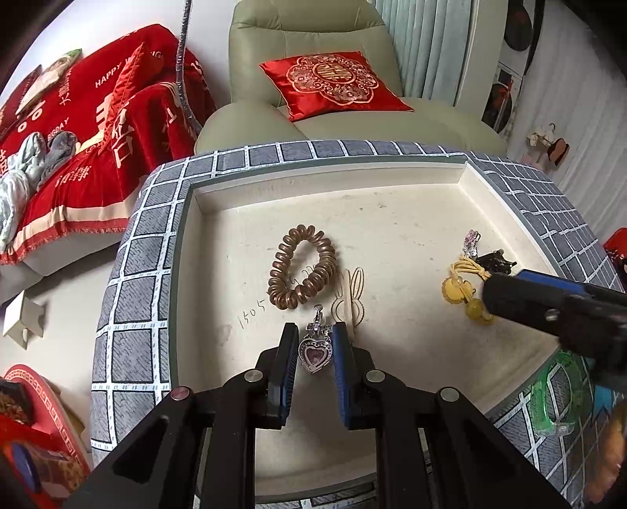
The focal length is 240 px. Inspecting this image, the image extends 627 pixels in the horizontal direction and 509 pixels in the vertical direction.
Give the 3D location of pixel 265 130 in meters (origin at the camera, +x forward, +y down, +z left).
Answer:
(0.456, -0.299, 0.110)

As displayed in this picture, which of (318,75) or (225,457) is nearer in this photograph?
(225,457)

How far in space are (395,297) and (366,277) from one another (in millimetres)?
24

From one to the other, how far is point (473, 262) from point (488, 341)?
6.1 centimetres

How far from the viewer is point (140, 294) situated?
0.143 meters

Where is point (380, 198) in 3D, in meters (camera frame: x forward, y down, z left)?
(0.209, -0.063, -0.059)

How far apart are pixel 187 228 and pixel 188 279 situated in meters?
0.040

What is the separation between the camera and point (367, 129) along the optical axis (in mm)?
533

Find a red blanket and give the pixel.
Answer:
(82,136)

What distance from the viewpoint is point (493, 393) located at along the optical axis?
11.0 cm

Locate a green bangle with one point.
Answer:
[556, 395]

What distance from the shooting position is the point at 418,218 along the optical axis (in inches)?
7.73

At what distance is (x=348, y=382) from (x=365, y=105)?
30.05 inches

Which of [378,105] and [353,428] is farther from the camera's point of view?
[378,105]

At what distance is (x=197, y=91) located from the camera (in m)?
0.786

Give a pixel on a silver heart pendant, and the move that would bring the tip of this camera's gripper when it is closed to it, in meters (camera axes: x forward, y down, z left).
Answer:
(314,354), offset (-0.006, 0.012, 0.001)

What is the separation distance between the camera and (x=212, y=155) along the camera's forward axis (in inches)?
10.15

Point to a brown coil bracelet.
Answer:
(301, 266)

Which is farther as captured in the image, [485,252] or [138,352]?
[485,252]

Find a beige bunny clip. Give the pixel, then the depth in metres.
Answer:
(350, 291), 0.151 metres

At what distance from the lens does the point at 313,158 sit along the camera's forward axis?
0.260 meters

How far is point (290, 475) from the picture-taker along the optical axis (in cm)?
8.9

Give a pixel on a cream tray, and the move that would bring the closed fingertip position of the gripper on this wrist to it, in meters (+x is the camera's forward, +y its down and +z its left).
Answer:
(392, 195), offset (0.083, -0.102, -0.071)
